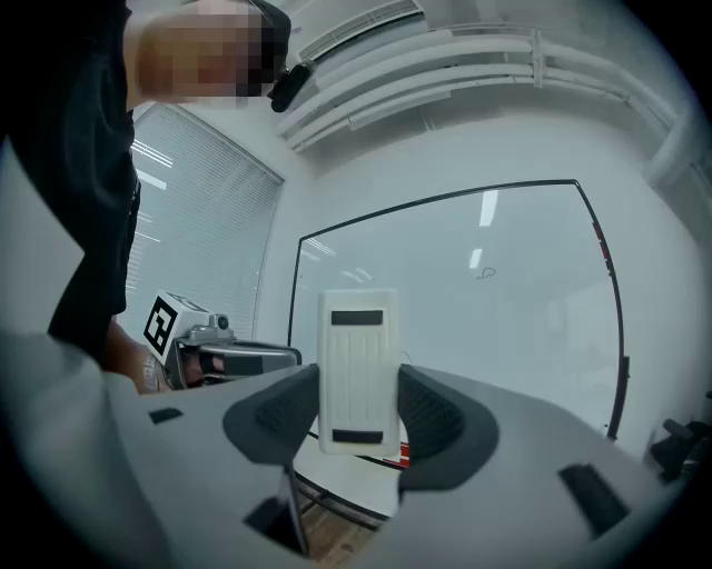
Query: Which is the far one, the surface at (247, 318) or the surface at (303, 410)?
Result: The surface at (247, 318)
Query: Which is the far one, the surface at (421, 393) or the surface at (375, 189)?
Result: The surface at (375, 189)
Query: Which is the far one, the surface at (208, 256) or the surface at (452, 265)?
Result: The surface at (208, 256)
